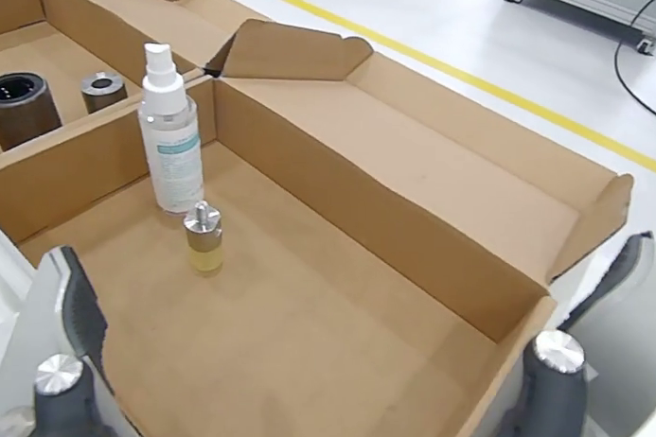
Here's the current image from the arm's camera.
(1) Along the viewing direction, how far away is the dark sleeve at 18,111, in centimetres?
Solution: 34.5 cm.
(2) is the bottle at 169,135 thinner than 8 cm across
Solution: Yep.
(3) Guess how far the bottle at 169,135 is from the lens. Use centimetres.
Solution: 31.6 cm.
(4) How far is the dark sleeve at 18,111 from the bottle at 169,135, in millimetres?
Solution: 135 mm.
